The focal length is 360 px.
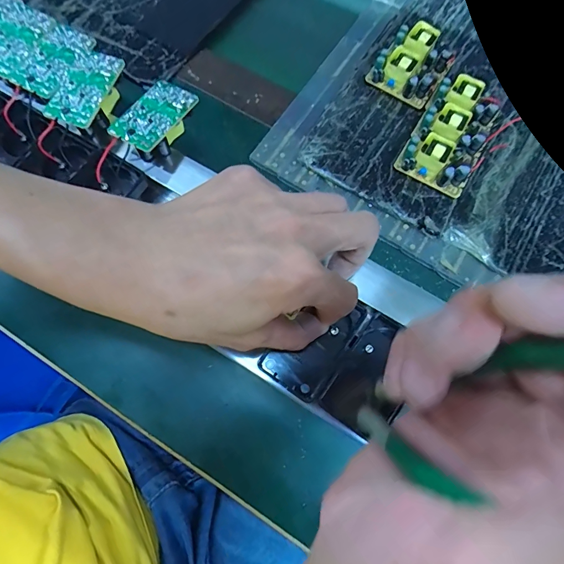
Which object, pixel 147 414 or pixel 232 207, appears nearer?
pixel 232 207

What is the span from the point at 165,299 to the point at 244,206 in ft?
0.189

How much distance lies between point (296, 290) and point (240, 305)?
27 millimetres

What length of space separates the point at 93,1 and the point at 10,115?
21.6 centimetres

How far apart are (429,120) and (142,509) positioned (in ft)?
1.523

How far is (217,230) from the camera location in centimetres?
17.1

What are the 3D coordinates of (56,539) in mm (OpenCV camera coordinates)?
(-182, 208, 293)

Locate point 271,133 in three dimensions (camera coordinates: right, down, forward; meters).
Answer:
(-0.010, -0.145, 0.356)

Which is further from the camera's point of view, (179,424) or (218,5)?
(218,5)

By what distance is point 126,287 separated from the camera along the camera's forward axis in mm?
164

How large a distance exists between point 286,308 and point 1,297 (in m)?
0.299

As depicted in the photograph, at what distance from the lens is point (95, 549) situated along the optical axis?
1.004ft

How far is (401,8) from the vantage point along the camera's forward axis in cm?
39.6

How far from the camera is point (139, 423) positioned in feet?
0.960

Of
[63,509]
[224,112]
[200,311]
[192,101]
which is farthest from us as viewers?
[224,112]

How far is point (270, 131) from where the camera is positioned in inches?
14.06

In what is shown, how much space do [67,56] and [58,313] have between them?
0.696ft

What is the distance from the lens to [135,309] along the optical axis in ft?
0.551

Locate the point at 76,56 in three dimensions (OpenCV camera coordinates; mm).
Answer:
(-159, -174, 280)

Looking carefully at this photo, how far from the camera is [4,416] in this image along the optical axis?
0.544 meters

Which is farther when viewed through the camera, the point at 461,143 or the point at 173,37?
the point at 173,37

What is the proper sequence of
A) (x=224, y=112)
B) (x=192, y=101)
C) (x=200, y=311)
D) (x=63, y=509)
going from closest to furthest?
(x=200, y=311) < (x=192, y=101) < (x=63, y=509) < (x=224, y=112)

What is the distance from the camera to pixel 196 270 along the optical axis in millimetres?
163
